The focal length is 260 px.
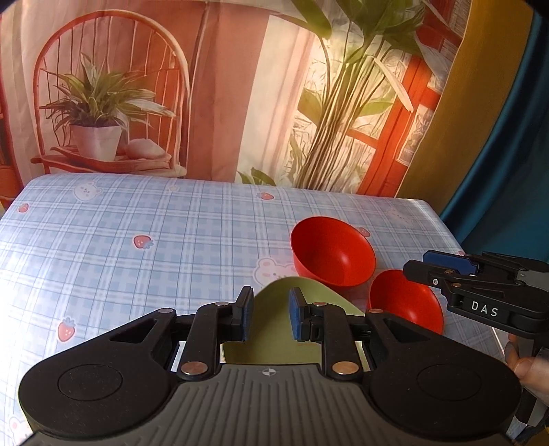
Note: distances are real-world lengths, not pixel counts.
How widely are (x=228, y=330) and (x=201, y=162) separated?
0.47 meters

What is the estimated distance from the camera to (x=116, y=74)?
342mm

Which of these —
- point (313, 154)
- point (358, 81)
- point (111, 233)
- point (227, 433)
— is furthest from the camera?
point (313, 154)

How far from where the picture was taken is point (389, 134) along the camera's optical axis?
0.46m

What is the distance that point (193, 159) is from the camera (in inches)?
19.75

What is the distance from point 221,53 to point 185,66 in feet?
0.22

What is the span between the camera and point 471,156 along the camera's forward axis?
51.5 cm

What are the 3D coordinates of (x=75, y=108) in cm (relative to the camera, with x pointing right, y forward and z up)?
(-38.7, 36.6, 23.7)

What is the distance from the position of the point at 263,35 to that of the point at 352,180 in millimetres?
346

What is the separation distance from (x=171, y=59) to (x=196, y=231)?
297 millimetres

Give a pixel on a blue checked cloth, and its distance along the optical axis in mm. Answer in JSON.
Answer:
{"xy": [137, 240], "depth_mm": 300}

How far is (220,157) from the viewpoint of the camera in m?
0.50

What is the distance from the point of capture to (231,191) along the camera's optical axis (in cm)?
42.1

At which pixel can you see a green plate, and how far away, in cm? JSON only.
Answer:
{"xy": [274, 339], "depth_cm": 23.1}

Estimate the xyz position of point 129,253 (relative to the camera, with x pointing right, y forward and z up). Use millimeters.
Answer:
(-170, 283, -34)

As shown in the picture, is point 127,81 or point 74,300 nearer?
point 74,300

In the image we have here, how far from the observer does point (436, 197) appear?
63.0cm

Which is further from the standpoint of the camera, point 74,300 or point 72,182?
point 72,182

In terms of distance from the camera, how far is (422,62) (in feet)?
1.12
